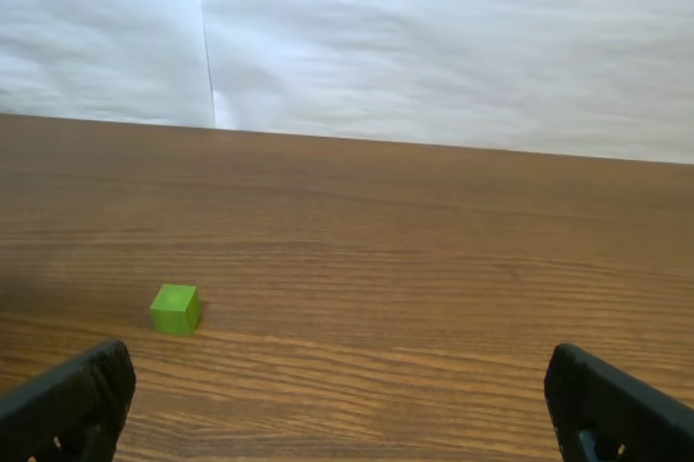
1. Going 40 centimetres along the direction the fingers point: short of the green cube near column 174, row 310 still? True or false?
False
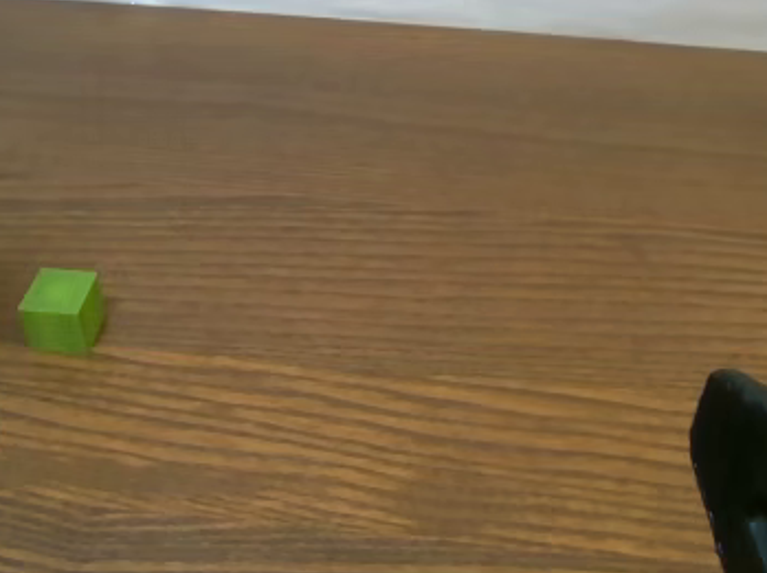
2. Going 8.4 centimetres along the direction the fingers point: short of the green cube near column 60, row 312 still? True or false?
True
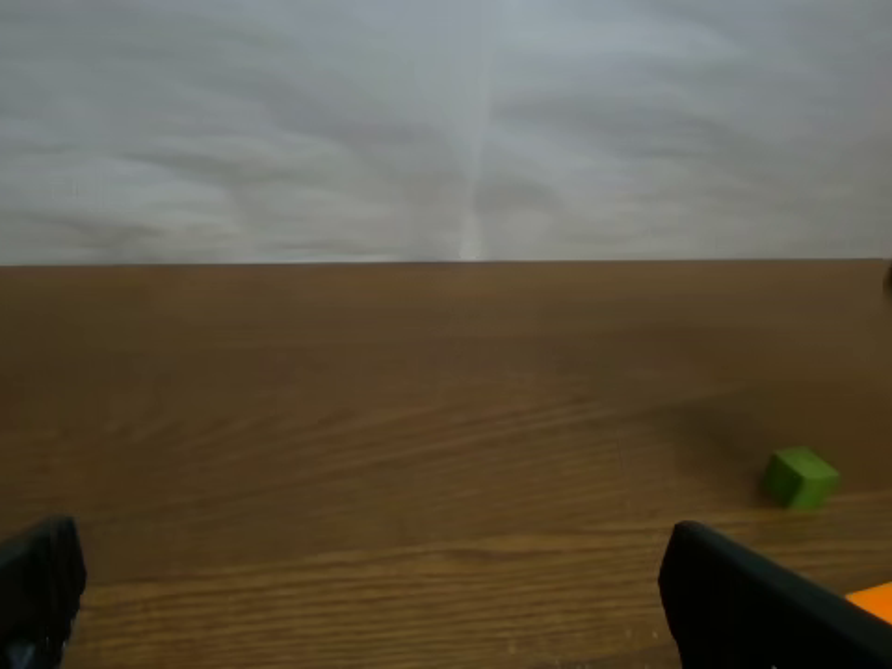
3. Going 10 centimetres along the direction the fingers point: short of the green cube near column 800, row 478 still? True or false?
True
